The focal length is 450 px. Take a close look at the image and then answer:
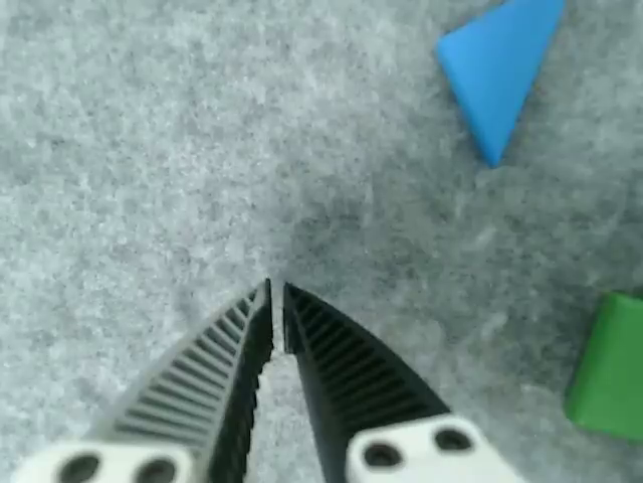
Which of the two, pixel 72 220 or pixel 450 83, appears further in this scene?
pixel 72 220

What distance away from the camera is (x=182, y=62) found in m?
0.126

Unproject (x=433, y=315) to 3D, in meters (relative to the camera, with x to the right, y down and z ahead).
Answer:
(0.031, 0.020, 0.126)

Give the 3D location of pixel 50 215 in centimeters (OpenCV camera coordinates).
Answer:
(-8.2, -0.9, 13.9)

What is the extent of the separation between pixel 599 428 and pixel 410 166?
8.1 centimetres

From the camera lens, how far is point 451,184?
12.1cm

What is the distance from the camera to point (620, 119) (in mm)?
114

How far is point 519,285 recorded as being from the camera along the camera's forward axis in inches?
4.81

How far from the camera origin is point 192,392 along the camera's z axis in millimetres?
87

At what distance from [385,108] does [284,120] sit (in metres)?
0.027

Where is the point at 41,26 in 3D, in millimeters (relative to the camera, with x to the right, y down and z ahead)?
(-80, -63, 131)

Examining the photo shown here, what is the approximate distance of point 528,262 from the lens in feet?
0.398

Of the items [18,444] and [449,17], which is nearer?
[449,17]

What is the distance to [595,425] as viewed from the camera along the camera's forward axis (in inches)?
4.47

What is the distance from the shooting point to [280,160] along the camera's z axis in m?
0.126

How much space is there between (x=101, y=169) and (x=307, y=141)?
0.204ft

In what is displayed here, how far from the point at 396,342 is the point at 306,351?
0.037 m

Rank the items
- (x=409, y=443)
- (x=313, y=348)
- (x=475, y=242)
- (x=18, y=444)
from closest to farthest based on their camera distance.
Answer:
(x=409, y=443) < (x=313, y=348) < (x=475, y=242) < (x=18, y=444)

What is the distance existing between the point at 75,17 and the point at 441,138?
0.354ft

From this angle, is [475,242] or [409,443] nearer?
[409,443]

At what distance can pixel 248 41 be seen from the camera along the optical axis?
123 mm

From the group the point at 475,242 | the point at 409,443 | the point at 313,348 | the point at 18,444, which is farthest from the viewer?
the point at 18,444

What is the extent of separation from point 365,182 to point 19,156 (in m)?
0.105
